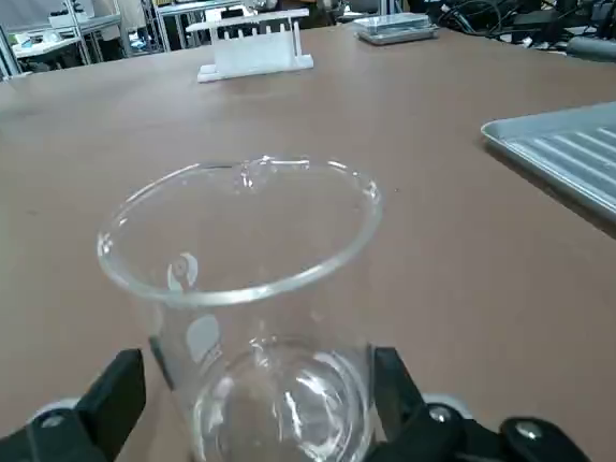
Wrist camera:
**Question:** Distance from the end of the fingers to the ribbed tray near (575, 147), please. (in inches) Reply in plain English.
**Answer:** The Euclidean distance from the gripper fingertips to the ribbed tray near (575, 147) is 12.8 in.

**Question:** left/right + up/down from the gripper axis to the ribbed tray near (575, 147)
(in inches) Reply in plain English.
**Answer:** The alignment correction needed for the ribbed tray near (575, 147) in the gripper's frame is 9.7 in to the right and 3.2 in up.

